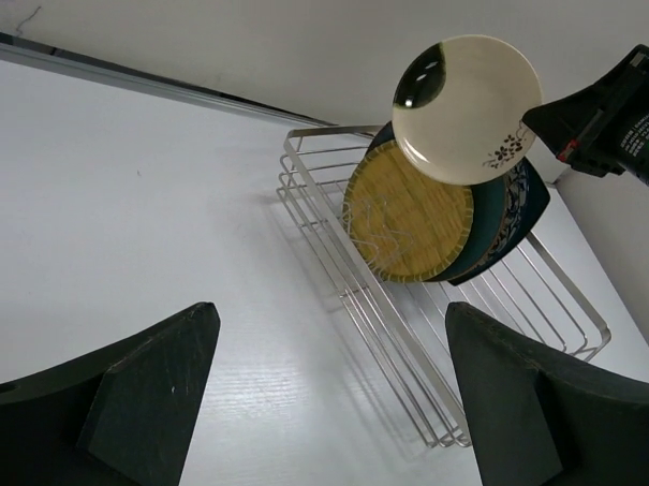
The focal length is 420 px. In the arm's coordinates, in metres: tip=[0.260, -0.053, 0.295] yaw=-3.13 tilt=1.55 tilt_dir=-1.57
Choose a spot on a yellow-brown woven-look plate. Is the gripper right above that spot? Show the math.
Yellow-brown woven-look plate: at (409, 220)
Where the gripper would land: (201, 471)
Offset right in the image ≈ 0.181 m
Offset up in the image ≈ 0.283 m
Image right, in the arm's axes = (cos(yaw), sin(yaw)) = (cos(-3.13), sin(-3.13)) = (-1.000, -0.012)
Image up, in the arm's axes = (-sin(yaw), cos(yaw)) = (0.012, -1.000)
Move = offset right * image right + offset up * image up = 0.181 * (-1.000, -0.012) + 0.283 * (0.012, -1.000) = (-0.178, -0.285) m
Target = tip + move = (0.260, -0.053) + (-0.178, -0.285) = (0.082, -0.338) m
Length of the move = sqrt((-0.178)^2 + (-0.285)^2) = 0.336 m
Lined up (within 0.02 m)? 0.336 >= 0.02, so no
